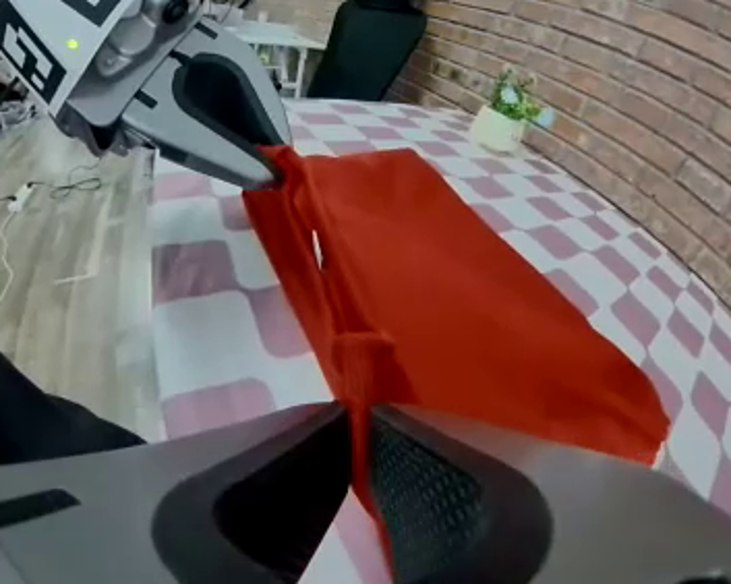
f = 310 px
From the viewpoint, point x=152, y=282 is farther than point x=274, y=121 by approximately 29 millimetres.
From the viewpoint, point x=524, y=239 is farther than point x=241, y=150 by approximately 206 millimetres.
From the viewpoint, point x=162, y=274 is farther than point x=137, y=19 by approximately 115 millimetres.
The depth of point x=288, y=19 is 1739 millimetres.
